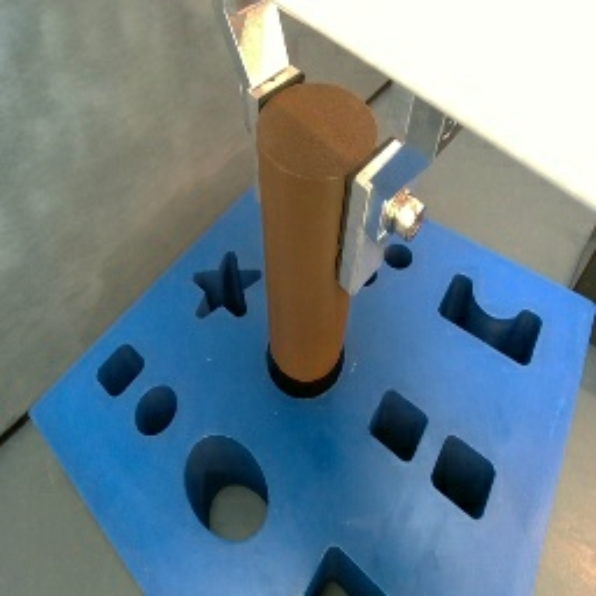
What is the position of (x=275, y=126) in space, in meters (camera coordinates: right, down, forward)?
(-0.005, -0.044, 0.123)

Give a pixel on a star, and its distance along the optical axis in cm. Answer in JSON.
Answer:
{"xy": [224, 285], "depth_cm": 25.4}

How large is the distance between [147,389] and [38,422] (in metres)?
0.059

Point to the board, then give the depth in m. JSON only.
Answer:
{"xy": [548, 408], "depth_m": 0.178}

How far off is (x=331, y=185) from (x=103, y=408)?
157 millimetres

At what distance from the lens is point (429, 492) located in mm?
162

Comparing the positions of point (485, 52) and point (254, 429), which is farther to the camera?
point (254, 429)

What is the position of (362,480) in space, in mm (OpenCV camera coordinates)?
(33, 62, 167)

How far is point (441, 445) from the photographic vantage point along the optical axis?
6.78 inches

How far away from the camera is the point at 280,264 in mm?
141

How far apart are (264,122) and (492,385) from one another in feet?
0.495

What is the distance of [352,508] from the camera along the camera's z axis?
0.527 ft

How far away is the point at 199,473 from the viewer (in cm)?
19.0

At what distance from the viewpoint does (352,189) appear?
0.371ft

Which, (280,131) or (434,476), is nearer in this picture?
(280,131)

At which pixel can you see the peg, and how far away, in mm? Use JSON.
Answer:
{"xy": [315, 233], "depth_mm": 125}

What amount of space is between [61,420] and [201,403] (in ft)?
0.249

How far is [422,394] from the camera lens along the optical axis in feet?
0.612

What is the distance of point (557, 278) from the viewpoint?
0.936 feet

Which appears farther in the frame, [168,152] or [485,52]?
[168,152]
